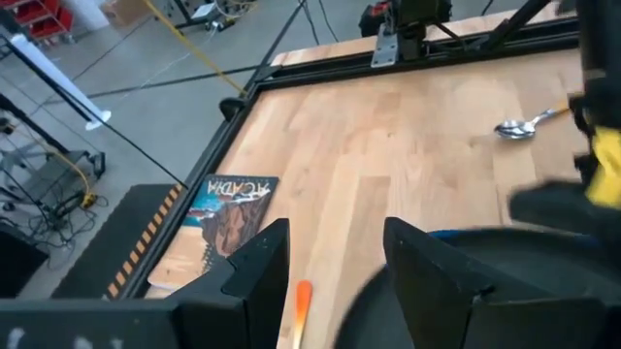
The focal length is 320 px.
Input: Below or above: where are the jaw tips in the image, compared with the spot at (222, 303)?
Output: In the image, the jaw tips are above the spot at (222, 303).
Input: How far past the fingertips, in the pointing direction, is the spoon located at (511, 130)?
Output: The spoon located at (511, 130): 35.1cm.
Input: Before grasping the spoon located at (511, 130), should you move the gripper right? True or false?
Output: True
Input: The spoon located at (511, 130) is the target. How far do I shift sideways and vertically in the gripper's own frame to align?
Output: You'd move 27.5cm to the right and 3.4cm down.
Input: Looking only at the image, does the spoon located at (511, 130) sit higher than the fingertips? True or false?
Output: True.
